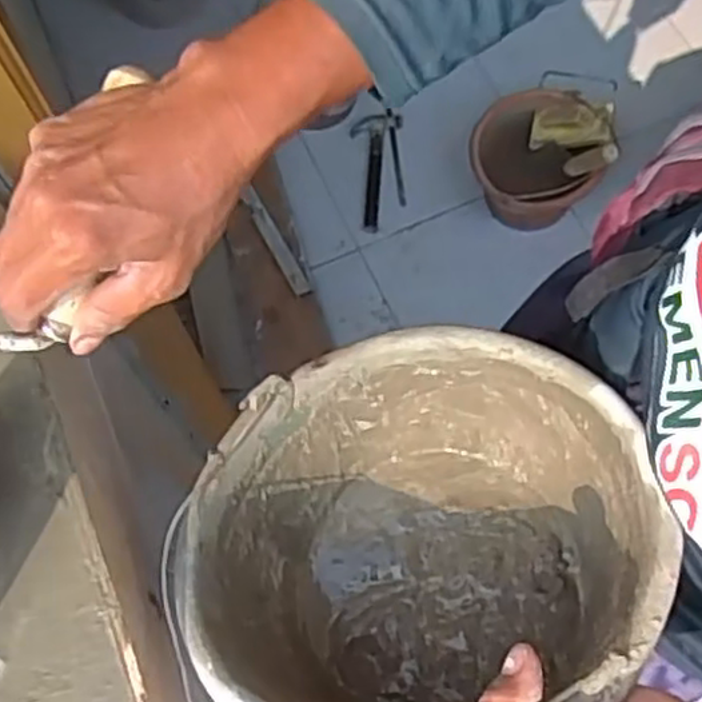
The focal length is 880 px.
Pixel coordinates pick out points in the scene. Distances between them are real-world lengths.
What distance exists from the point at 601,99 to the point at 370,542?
145.2 centimetres

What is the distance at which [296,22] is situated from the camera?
1.283 feet

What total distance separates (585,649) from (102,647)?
274 mm

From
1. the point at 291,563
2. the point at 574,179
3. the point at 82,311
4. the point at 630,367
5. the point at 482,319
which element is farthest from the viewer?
the point at 482,319

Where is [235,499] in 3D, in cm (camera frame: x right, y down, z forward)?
(-6.8, 8.8, 51.7)

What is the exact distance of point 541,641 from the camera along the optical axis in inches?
20.51

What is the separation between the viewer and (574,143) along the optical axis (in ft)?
5.126

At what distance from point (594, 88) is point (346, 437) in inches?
56.16

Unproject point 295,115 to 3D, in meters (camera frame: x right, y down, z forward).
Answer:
(-0.025, -0.105, 0.397)

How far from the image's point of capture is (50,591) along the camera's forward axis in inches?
17.32

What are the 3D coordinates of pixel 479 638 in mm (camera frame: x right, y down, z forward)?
(78, 175, 529)

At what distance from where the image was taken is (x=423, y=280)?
1683 mm

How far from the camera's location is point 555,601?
527 mm

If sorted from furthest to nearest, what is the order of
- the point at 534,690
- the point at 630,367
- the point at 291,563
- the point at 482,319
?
the point at 482,319 → the point at 291,563 → the point at 630,367 → the point at 534,690

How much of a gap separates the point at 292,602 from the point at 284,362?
103.5 cm

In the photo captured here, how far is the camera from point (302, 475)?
0.556 metres

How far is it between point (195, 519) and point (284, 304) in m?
1.131

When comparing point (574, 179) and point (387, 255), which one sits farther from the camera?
point (387, 255)

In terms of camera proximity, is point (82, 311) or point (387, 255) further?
point (387, 255)

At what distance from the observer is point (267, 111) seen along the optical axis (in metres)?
0.391

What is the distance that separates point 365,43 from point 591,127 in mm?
1240

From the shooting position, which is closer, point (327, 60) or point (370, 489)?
point (327, 60)

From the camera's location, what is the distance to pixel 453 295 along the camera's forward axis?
5.521 feet
